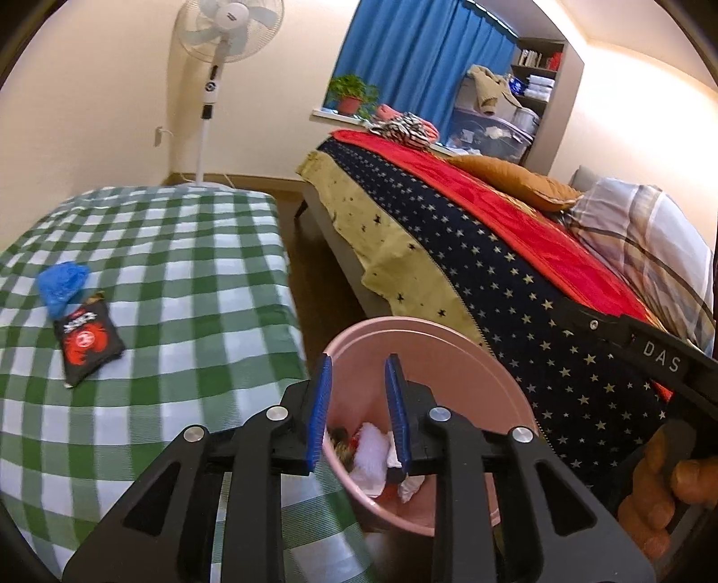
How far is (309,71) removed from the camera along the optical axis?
42.36 inches

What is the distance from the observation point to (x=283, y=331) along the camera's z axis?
0.233 meters

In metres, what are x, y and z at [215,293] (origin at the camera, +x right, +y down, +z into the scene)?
(-0.142, 0.000, 0.247)

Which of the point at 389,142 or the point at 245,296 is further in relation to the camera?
the point at 389,142

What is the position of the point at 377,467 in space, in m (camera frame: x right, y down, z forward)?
(0.026, 0.245, 0.334)

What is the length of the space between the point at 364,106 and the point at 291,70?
0.680 metres

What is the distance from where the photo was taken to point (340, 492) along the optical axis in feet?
0.481

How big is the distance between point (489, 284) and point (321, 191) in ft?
2.354

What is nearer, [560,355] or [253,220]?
[560,355]

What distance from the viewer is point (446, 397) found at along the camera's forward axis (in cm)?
35.0

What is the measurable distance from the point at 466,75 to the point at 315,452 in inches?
107.60

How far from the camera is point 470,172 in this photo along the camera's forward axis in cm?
86.9

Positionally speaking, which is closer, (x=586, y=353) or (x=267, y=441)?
(x=267, y=441)

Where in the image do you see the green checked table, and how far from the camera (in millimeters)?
(179, 268), 257 millimeters

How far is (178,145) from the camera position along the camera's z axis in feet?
3.460

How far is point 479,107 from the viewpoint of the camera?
1.746 m

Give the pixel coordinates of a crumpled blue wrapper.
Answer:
[62, 280]

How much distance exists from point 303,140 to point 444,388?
1.455m

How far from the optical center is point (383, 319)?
31.2cm

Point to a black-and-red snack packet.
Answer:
(88, 338)
